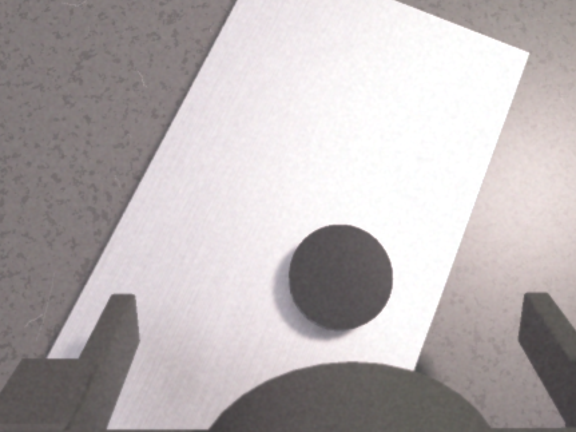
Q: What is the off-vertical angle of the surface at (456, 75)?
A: roughly 90 deg
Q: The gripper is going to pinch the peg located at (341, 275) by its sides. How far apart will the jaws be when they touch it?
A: roughly 3.2 cm
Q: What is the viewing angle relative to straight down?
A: roughly 12 deg
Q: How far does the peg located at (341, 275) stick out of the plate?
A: roughly 1.0 cm
